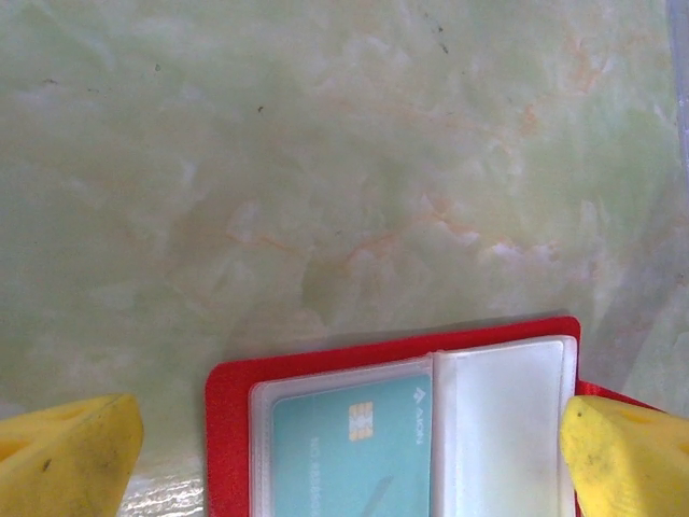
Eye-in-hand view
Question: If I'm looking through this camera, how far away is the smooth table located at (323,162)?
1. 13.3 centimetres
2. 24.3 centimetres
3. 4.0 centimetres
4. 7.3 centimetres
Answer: 1

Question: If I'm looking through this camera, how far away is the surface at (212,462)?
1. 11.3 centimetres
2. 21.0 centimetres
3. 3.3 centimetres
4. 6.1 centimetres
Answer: 1

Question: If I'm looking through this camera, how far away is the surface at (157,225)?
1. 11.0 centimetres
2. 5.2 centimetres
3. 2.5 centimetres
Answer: 1

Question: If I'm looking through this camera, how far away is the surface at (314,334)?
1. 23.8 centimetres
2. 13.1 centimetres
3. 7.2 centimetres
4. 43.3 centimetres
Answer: 2

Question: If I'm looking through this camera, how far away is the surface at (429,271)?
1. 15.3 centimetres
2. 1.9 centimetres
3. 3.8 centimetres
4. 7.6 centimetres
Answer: 1

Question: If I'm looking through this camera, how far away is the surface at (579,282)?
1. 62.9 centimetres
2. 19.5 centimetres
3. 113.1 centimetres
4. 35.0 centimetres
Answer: 2

